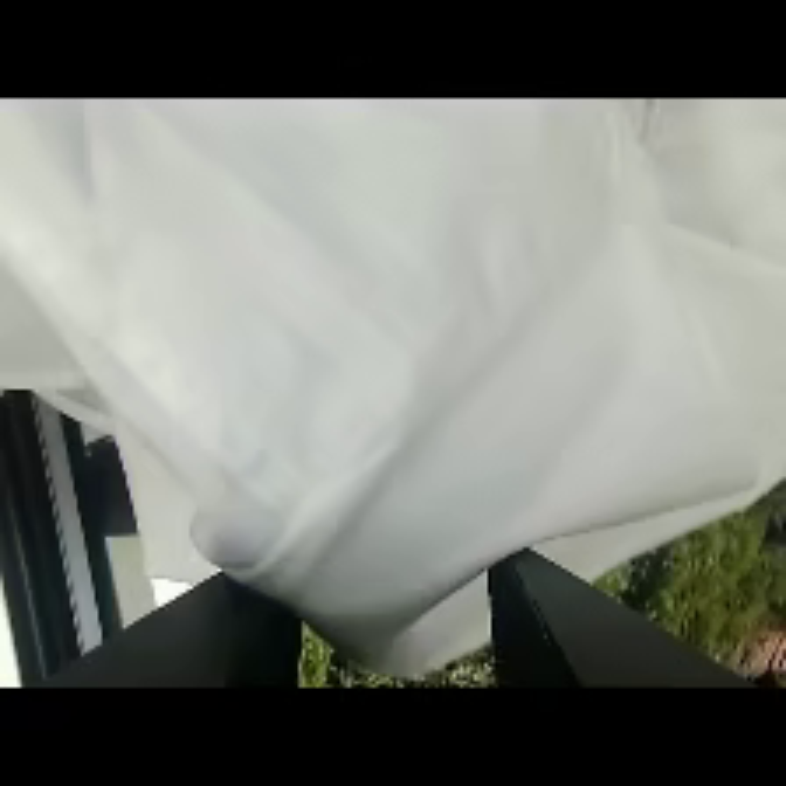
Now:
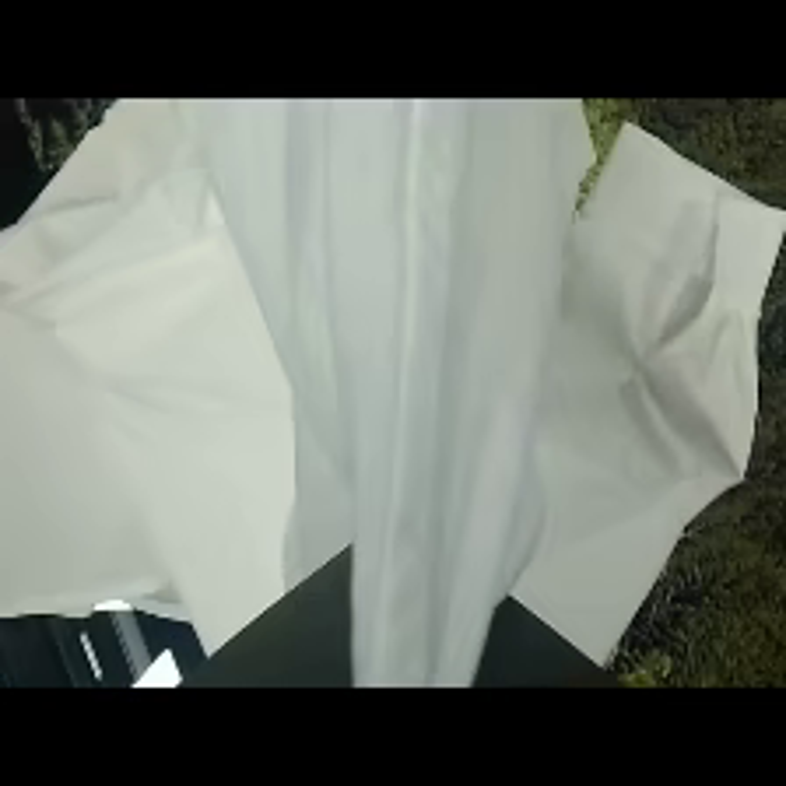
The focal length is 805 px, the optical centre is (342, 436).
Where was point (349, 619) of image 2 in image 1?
on the gripper
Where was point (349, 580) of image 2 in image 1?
on the gripper
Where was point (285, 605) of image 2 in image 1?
on the gripper
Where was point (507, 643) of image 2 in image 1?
on the gripper
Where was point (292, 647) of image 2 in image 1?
on the gripper
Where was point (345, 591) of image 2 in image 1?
on the gripper
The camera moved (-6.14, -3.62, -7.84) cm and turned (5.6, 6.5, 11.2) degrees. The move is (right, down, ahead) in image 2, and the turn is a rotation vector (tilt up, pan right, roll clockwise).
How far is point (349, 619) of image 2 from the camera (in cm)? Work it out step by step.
Match in image 1: it moves with the camera, so can't triangulate
Estimated depth ≈ 12.6 cm
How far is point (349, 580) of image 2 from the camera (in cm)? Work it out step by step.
Match in image 1: it moves with the camera, so can't triangulate
Estimated depth ≈ 13.7 cm
